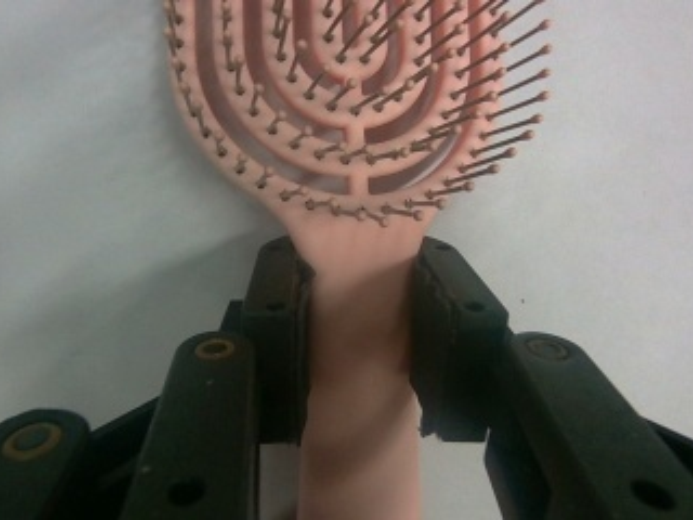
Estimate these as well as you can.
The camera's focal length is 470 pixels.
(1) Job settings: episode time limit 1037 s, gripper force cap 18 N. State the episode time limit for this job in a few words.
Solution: 1037 s
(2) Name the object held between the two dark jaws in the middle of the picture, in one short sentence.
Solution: It is a pink hairbrush.
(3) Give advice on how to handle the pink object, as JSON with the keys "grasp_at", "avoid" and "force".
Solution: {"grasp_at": "handle", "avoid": "bristles", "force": "gentle but firm"}
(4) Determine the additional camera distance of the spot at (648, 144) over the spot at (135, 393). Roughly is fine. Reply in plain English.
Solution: Relative to the camera, the spot at (648, 144) is deeper than the spot at (135, 393) by 23 mm.
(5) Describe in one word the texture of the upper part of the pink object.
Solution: Bristly
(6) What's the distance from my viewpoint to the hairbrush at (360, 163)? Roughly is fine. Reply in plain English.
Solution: The depth of the hairbrush at (360, 163) is 85 mm.
